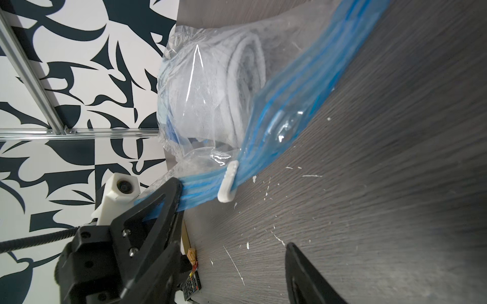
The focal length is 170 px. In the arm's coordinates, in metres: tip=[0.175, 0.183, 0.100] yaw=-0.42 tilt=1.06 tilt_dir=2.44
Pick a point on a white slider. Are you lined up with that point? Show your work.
White slider: pixel (227, 184)
Spot straight below the gripper: (340, 206)
Gap right in the picture ≈ -0.034 m
Gap up in the picture ≈ 0.023 m
Picture right, in the arm's axes = (cos(yaw), sin(yaw)) = (cos(-0.42), sin(-0.42)) = (0.913, -0.408)
Picture up, in the arm's axes = (-sin(yaw), cos(yaw)) = (0.408, 0.913)
Move = gap right × picture right + gap up × picture up = -0.034 × (0.913, -0.408) + 0.023 × (0.408, 0.913) = (-0.022, 0.035) m
New position = tip + move = (0.175, 0.183) + (-0.022, 0.035) = (0.153, 0.218) m
Length of the move = √((-0.022)² + 0.035²) = 0.041 m
Lined up (within 0.02 m)? 0.041 ≥ 0.02, so no
